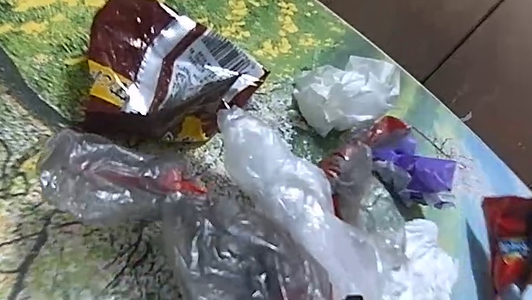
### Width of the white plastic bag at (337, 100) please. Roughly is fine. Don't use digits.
thirty-seven millimetres

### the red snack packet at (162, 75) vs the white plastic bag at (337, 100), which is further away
the white plastic bag

